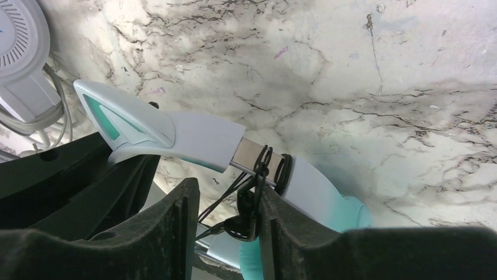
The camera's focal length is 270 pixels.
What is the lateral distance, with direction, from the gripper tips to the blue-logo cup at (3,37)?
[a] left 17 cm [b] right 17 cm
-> a
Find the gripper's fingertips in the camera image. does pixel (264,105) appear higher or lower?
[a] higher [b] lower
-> a
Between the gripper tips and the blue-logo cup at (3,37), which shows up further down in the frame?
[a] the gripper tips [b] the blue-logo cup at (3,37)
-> a
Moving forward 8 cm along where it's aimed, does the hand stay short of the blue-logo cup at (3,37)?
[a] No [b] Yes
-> b
